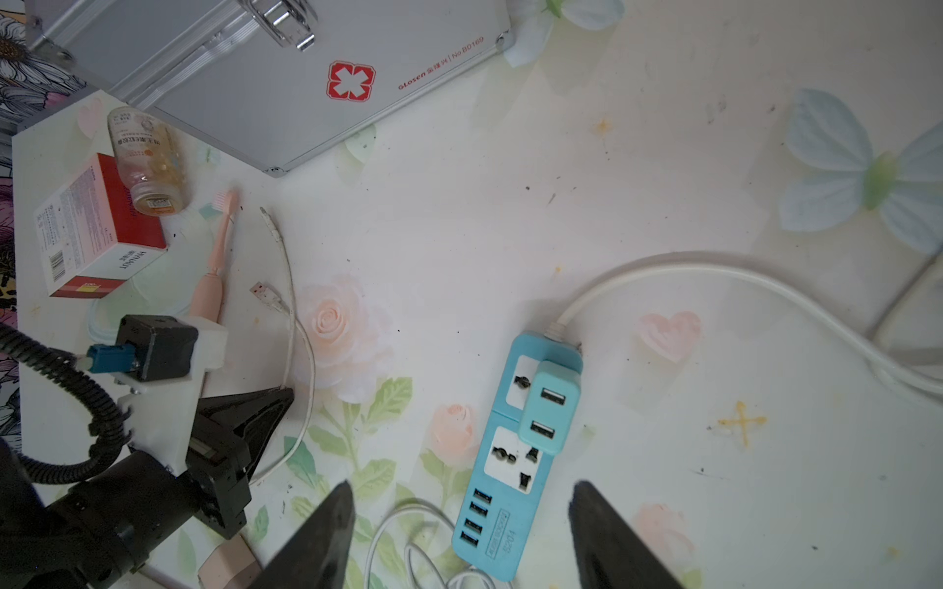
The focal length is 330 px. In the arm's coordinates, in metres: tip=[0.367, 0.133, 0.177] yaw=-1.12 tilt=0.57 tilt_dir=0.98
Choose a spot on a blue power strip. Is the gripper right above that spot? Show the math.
Blue power strip: pixel (490, 540)
Where the gripper would land: (518, 407)
Gap right in the picture ≈ -0.026 m
Gap up in the picture ≈ -0.100 m
Picture right, in the arm's axes = (cos(yaw), sin(yaw)) = (cos(-1.12), sin(-1.12)) = (0.436, -0.900)
Picture up, in the arm's axes = (-sin(yaw), cos(yaw)) = (0.900, 0.436)
Move = gap right * picture right + gap up * picture up = -0.026 * (0.436, -0.900) + (-0.100) * (0.900, 0.436) = (-0.101, -0.020) m
New position = tip + move = (0.367, 0.133) + (-0.101, -0.020) = (0.266, 0.113) m
Distance to move = sqrt((-0.101)^2 + (-0.020)^2) = 0.103 m
Lined up (within 0.02 m)? 0.103 >= 0.02, so no
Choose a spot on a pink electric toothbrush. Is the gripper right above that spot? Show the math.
Pink electric toothbrush: pixel (216, 254)
Where the gripper would land: (518, 407)
Gap right in the picture ≈ -0.318 m
Gap up in the picture ≈ 0.106 m
Picture right, in the arm's axes = (cos(yaw), sin(yaw)) = (cos(-1.12), sin(-1.12)) = (0.436, -0.900)
Picture up, in the arm's axes = (-sin(yaw), cos(yaw)) = (0.900, 0.436)
Move = gap right * picture right + gap up * picture up = -0.318 * (0.436, -0.900) + 0.106 * (0.900, 0.436) = (-0.043, 0.332) m
New position = tip + move = (0.367, 0.133) + (-0.043, 0.332) = (0.324, 0.465) m
Distance to move = sqrt((-0.043)^2 + 0.332^2) = 0.335 m
Lined up (within 0.02 m)? 0.335 >= 0.02, so no
